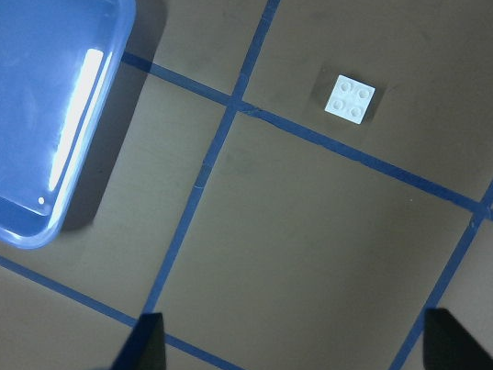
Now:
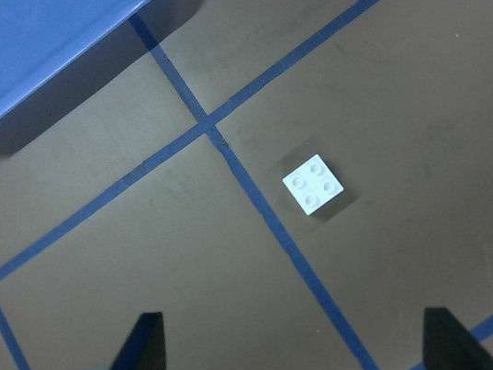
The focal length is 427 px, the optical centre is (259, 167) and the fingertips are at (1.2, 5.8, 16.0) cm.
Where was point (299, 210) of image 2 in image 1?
[348, 124]
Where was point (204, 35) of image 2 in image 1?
[186, 33]
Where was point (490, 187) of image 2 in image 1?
[479, 20]
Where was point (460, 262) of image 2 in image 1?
[486, 88]
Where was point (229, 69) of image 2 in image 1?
[225, 48]
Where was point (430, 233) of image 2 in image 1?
[453, 82]
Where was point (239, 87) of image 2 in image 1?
[242, 59]
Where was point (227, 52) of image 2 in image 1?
[214, 36]
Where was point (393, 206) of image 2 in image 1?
[415, 78]
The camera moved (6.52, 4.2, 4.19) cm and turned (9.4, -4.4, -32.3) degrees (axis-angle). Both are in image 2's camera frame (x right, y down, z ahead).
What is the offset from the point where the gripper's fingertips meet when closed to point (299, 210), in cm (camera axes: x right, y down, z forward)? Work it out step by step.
In image 1: (348, 124)
Lens distortion: small
Without the rotation = (348, 124) rotated by (-9.4, 4.4, 32.3) degrees = (372, 255)
Shift in x = 372 - 299 = 73 px
Pixels from centre = 372 - 259 = 113 px
Depth = (focal length * move right - pixels from centre * move ahead) / shift = (427 * 6.52 - 113 * 4.19) / 73 = (2784.04 - 473.47) / 73 = 2310.57 / 73 = 31.7 cm
Right of the camera = (x - centre x) * depth / focal length = (299 - 259) * 31.7 / 427 = 3.0 cm
Down from the camera = (y - centre y) * depth / focal length = (210 - 167) * 31.7 / 427 = 3.2 cm
From the fingertips = (right, down, depth) - fingertips = (3.0, 3.2, 31.7) - (1.2, 5.8, 16.0) = (1.8, -2.6, 15.7) cm
If I closed now, would that point be between the fingertips? no
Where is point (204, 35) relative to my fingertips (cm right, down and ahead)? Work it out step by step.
In image 1: (186, 33)
Lens distortion: small
Without the rotation = (186, 33) rotated by (-9.4, 4.4, 32.3) degrees = (280, 95)
Shift in x = 280 - 204 = 76 px
Pixels from centre = 280 - 259 = 21 px
Depth = (focal length * move right - pixels from centre * move ahead) / shift = (427 * 6.52 - 21 * 4.19) / 76 = (2784.04 - 87.99) / 76 = 2696.05 / 76 = 35.5 cm
Right of the camera = (x - centre x) * depth / focal length = (204 - 259) * 35.5 / 427 = -4.6 cm
Down from the camera = (y - centre y) * depth / focal length = (35 - 167) * 35.5 / 427 = -11.0 cm
From the fingertips = (right, down, depth) - fingertips = (-4.6, -11.0, 35.5) - (1.2, 5.8, 16.0) = (-5.8, -16.8, 19.5) cm
If I closed now, would that point be between the fingertips? no
